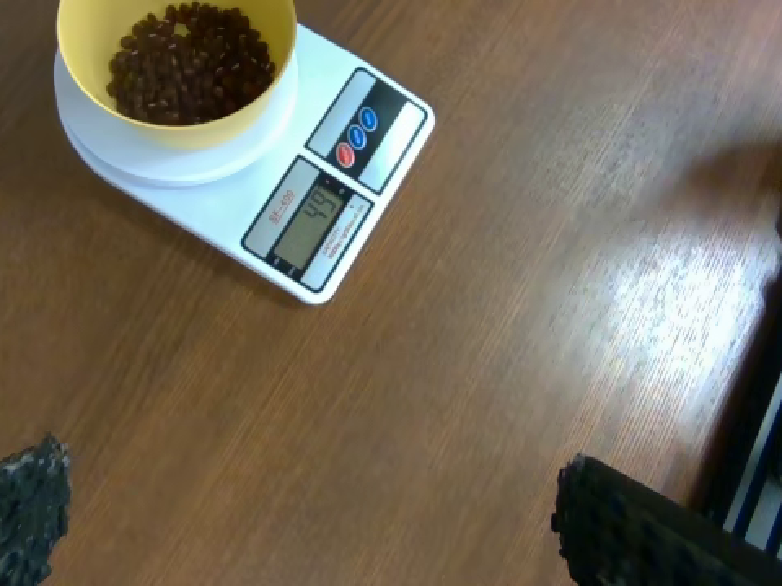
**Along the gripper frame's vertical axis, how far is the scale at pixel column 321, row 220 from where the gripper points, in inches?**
Down: 1.1 in.

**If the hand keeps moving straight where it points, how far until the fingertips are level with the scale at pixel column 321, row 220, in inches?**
About 9.3 in.

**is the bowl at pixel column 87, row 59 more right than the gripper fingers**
Nope.

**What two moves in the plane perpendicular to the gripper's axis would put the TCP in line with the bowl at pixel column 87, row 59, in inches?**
Left: 4.9 in; up: 2.4 in.

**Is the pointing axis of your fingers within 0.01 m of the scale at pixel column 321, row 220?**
Nope.

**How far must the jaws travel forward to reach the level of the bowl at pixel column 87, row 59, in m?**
About 0.232 m.

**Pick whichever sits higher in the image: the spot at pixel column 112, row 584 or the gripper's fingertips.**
The gripper's fingertips.

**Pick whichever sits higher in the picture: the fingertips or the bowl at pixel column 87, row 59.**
The bowl at pixel column 87, row 59.

